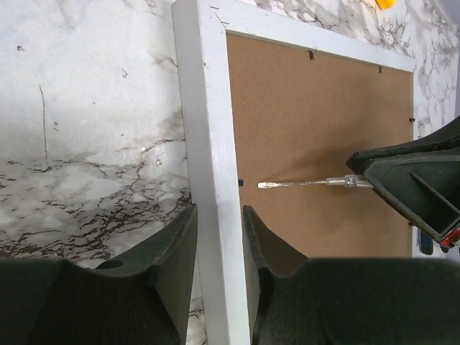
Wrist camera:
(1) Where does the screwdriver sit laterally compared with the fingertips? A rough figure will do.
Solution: 9 centimetres right.
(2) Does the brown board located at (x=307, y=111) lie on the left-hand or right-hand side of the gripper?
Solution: Right.
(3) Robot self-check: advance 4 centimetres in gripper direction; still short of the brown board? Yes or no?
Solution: Yes.
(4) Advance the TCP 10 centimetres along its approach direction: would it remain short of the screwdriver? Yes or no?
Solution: No.
